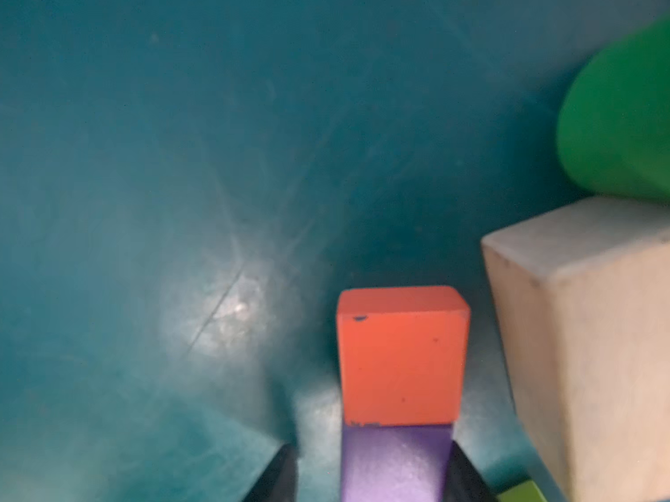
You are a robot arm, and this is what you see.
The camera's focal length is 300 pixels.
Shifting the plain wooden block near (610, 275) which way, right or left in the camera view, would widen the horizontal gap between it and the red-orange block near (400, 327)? right
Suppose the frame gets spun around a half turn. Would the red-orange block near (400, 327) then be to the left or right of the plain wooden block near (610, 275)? right
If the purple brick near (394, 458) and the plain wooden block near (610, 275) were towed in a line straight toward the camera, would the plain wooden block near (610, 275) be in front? yes
